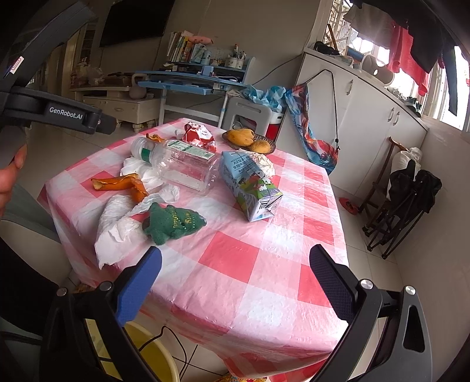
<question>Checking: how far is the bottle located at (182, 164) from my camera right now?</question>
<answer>That's 0.247 m.</answer>
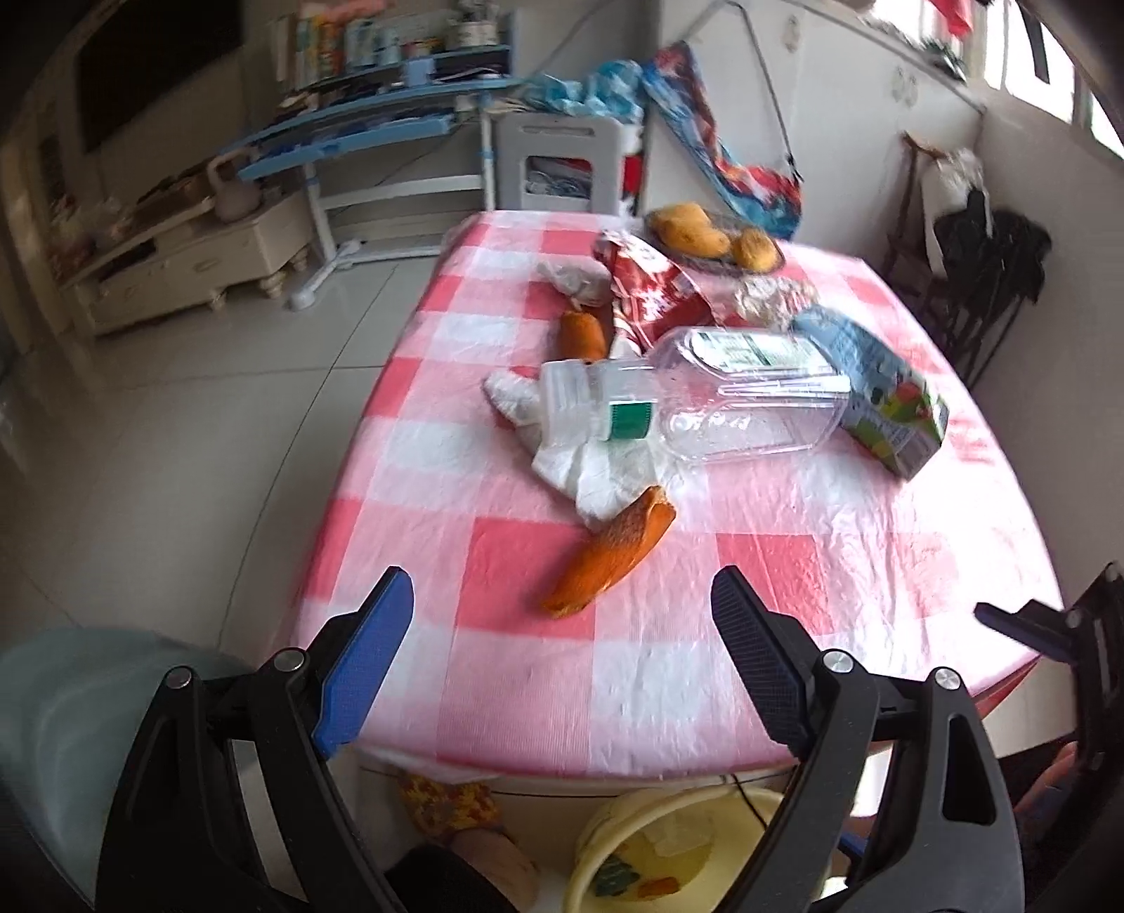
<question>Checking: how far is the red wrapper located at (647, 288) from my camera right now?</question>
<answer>That's 0.290 m.</answer>
